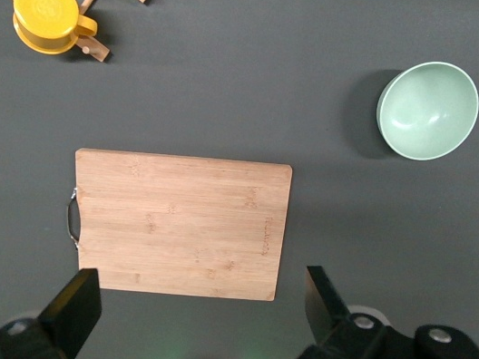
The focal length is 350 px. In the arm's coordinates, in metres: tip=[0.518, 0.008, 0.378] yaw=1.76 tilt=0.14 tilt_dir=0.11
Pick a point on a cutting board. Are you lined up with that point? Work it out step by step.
Cutting board: pixel (177, 223)
Spot straight below the gripper: (221, 141)
Gap right in the image ≈ -0.074 m
Gap up in the image ≈ -0.129 m
Image right, in the arm's axes = (cos(yaw), sin(yaw)) = (cos(1.76), sin(1.76)) = (-0.188, 0.982)
Image up, in the arm's axes = (-sin(yaw), cos(yaw)) = (-0.982, -0.188)
Move = gap right × image right + gap up × image up = -0.074 × (-0.188, 0.982) + (-0.129) × (-0.982, -0.188) = (0.141, -0.048) m
Goal = tip + move = (0.518, 0.008) + (0.141, -0.048) = (0.659, -0.040) m
Distance to move = √(0.141² + (-0.048)²) = 0.149 m
Lined up (within 0.02 m)? 0.149 ≥ 0.02, so no
